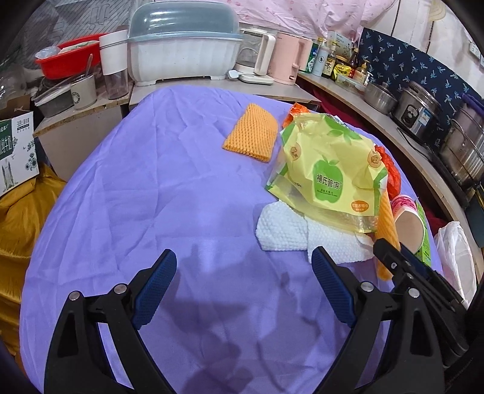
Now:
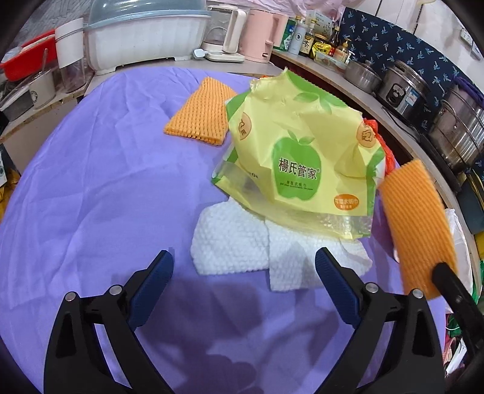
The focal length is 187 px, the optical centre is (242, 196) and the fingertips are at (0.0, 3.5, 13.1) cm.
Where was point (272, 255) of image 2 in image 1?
[309, 239]
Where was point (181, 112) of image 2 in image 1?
[235, 132]
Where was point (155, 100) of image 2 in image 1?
[207, 119]
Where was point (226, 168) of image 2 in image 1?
[277, 179]
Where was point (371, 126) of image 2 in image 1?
[379, 152]
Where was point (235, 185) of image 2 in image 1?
[283, 191]
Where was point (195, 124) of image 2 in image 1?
[248, 143]
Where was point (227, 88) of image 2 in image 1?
[268, 114]
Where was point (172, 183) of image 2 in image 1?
[236, 187]
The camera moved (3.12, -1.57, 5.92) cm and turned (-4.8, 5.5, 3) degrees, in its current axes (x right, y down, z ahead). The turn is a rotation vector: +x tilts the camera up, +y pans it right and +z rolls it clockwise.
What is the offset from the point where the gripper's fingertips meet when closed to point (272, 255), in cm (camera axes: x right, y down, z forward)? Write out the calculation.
Match in image 1: (309, 239)
Lens distortion: small
Corrected for the turn = (309, 239) rotated by (4.8, -5.5, -3) degrees = (290, 219)
Disparity in y = 219 - 255 = -36 px
Pixels from centre = 219 - 196 = 23 px
Depth = (focal length * move down - pixels from centre * move ahead) / disparity = (187 * (-1.57) - 23 * 5.92) / (-36) = (-293.59 - 136.16) / (-36) = -429.75 / (-36) = 11.9 cm
Right of the camera: about 2.0 cm
Down from the camera: about 3.9 cm
From the fingertips = (right, down, depth) - fingertips = (2.0, 3.9, 11.9) - (0.0, 3.5, 13.1) = (2.0, 0.4, -1.2) cm
Between the fingers? yes
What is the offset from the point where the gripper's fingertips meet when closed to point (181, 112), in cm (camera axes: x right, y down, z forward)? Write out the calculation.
Match in image 1: (235, 132)
Lens distortion: too large to triangulate
Estimated depth: about 19.6 cm
Right of the camera: about -7.3 cm
Down from the camera: about -10.0 cm
From the fingertips = (right, down, depth) - fingertips = (-7.3, -10.0, 19.6) - (0.0, 3.5, 13.1) = (-7.3, -13.5, 6.5) cm
Between the fingers? no
